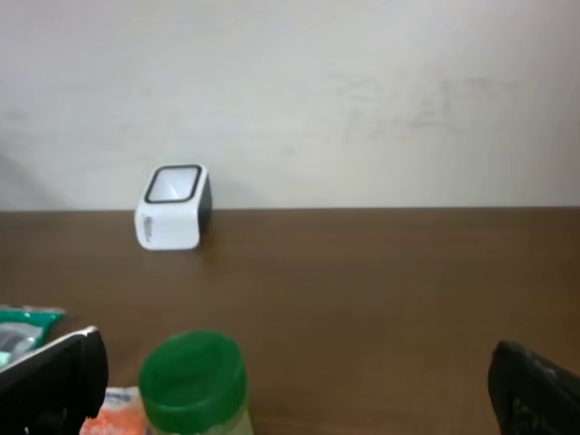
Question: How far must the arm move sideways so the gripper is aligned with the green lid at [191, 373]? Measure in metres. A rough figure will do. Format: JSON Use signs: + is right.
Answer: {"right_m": -0.06}

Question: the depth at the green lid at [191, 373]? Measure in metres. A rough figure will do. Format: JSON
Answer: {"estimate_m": 0.24}

